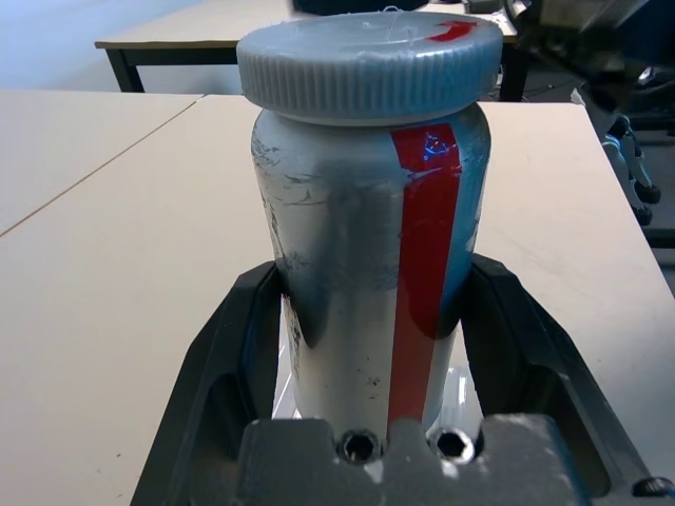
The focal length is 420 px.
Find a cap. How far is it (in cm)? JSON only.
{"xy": [390, 67], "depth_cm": 6.9}
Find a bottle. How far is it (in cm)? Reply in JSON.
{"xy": [371, 137], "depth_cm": 7.9}
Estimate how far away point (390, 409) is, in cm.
12.3
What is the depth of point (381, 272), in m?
0.093
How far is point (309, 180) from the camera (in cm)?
8.4
